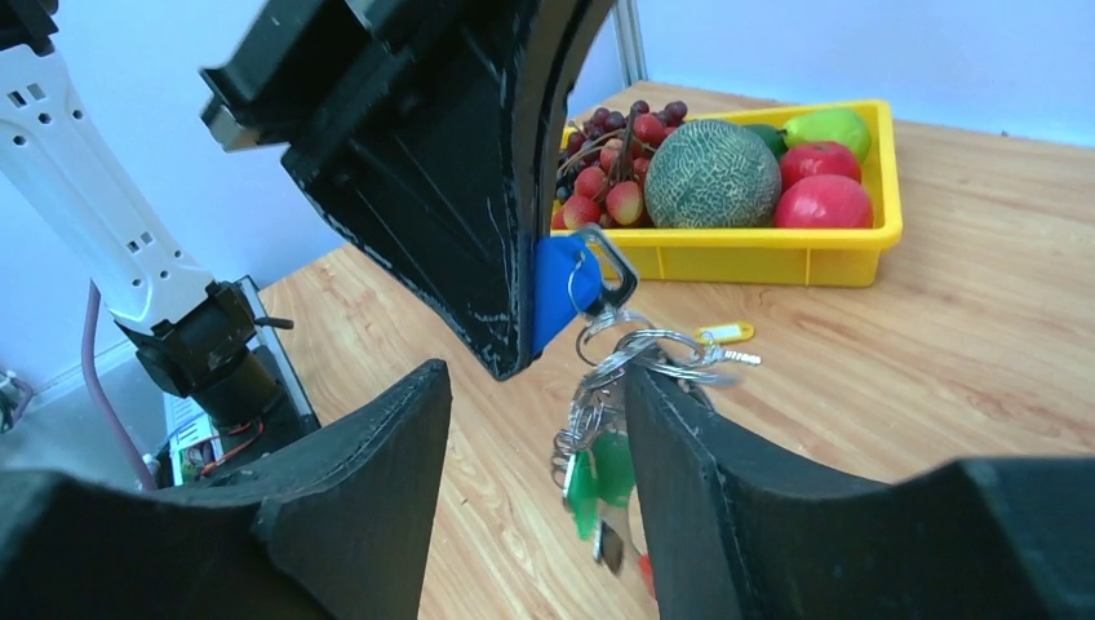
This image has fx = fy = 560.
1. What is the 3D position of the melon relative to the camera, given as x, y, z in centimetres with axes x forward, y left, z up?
[45.9, -14.2, 11.0]
